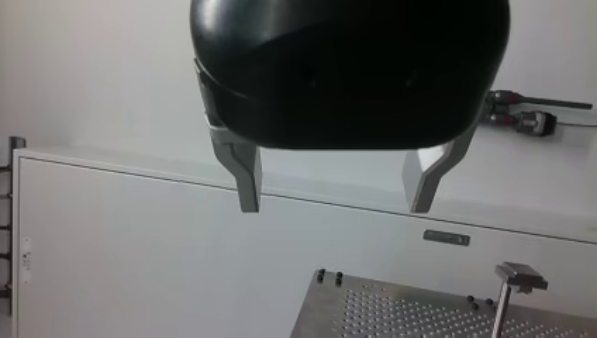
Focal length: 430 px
What's the camera's distance to the perforated table at (393, 313)?
0.61 m

Depth reading at the T-topped post at (517, 278)?
0.49 m

Not the pixel distance, the real one: how far is the perforated table at (393, 313) from the T-topped post at (517, 278)?
0.18 m

Using depth, how far is the spot at pixel (86, 192) from the spot at pixel (514, 280)?
1.21 m

